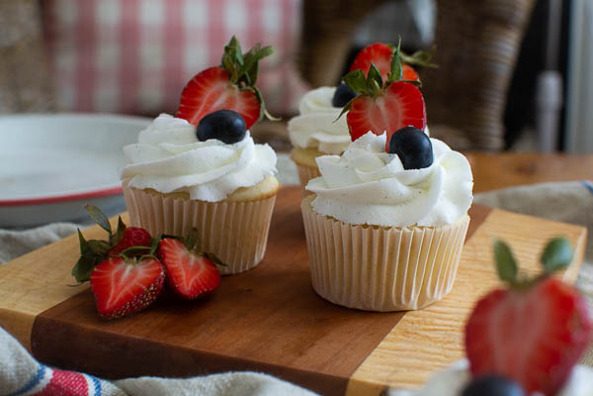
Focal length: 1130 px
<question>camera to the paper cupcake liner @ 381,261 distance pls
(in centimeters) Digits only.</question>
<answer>45.2</answer>
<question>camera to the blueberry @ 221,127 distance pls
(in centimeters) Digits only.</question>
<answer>47.7</answer>
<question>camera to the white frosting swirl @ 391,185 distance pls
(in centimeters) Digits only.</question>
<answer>43.8</answer>
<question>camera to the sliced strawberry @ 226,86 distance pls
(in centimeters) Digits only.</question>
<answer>49.5</answer>
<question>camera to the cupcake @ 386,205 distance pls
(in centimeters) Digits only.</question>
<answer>44.4</answer>
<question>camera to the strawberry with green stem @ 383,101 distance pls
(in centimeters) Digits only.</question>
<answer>46.4</answer>
